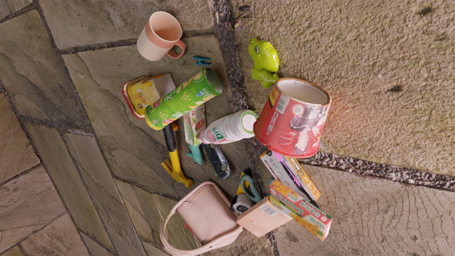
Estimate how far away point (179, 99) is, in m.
0.784
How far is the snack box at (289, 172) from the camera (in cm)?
77.8
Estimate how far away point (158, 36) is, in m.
0.787
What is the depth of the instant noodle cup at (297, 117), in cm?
62.5
